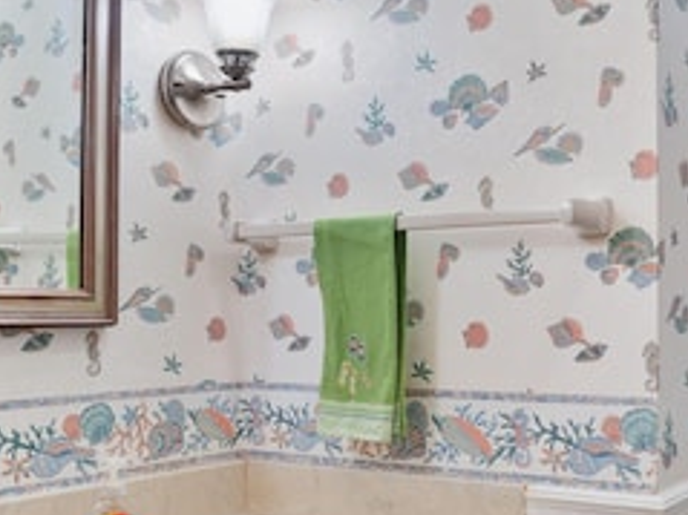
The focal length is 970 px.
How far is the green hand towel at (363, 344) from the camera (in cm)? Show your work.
Opposite edges: (358, 216), (358, 441)
Actual size ≈ 37.1 cm
Size in the image = 441 - 216 = 225 px
Distance from the camera = focal length * actual size / size in the image = 970 * 37.1 / 225 = 159.9 cm
